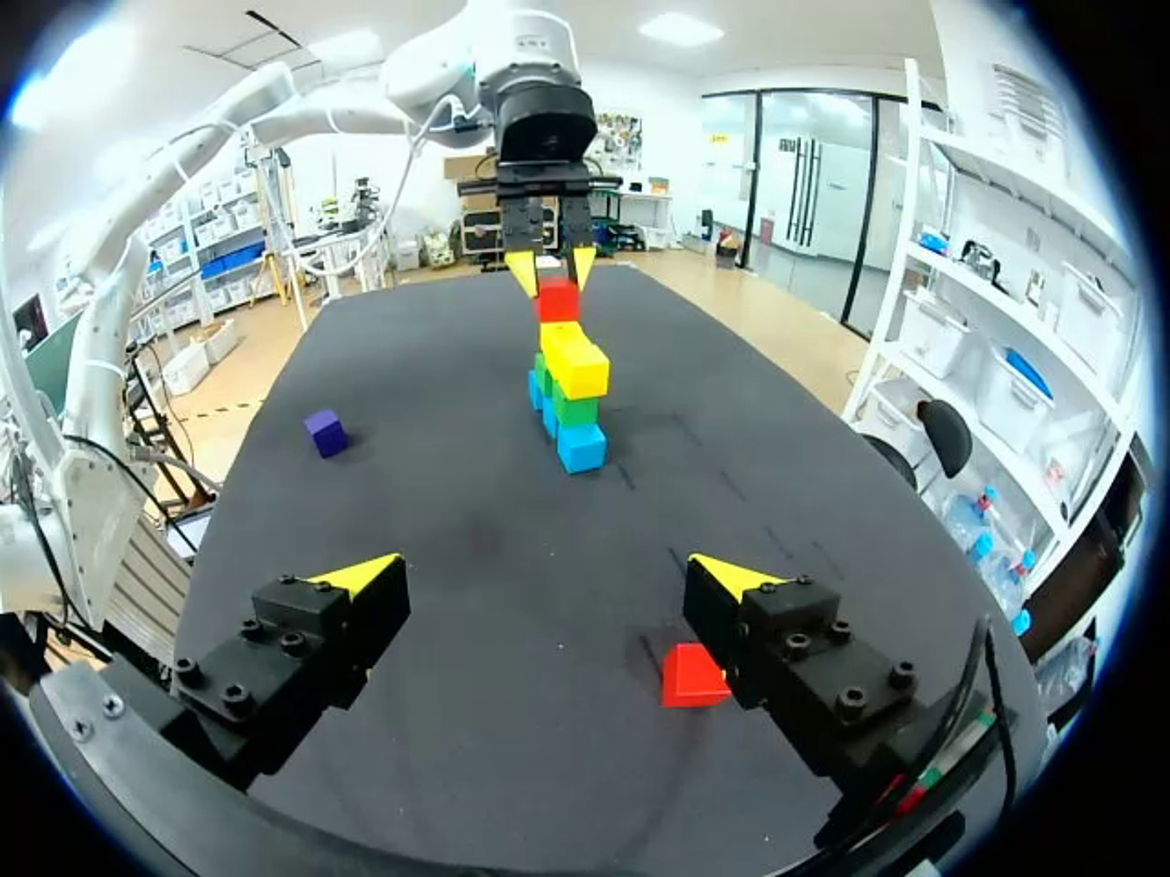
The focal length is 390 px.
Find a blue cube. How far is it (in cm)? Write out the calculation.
Position in the image: (578, 443)
Edge pixels: (579, 427), (586, 470)
Apparent span = √((586 - 579)² + (470 - 427)²) = 44 px
Physical span ≈ 3.5 cm
Depth = focal length · physical span / apparent span = 390 · 3.5 / 44 = 31.0 cm
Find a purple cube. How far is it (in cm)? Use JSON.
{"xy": [322, 424], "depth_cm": 30.4}
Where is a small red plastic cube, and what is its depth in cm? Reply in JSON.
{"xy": [691, 676], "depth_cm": 15.2}
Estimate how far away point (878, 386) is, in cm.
117.0
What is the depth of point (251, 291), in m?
3.090
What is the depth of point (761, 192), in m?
3.373
